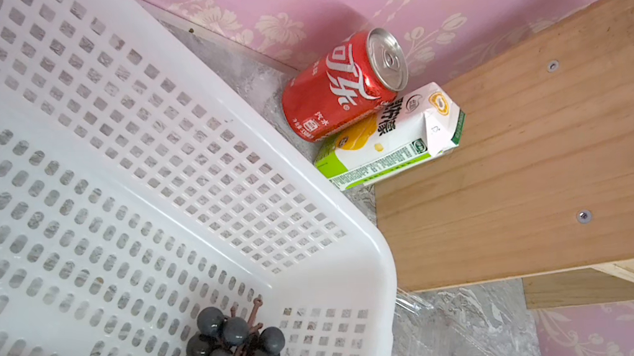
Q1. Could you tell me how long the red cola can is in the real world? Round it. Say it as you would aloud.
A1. Twelve centimetres.

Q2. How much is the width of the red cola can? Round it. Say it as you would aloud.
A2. Six centimetres.

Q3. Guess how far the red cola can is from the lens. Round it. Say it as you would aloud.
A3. Thirty-five centimetres.

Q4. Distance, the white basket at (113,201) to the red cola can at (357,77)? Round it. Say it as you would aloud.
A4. Twenty-one centimetres.

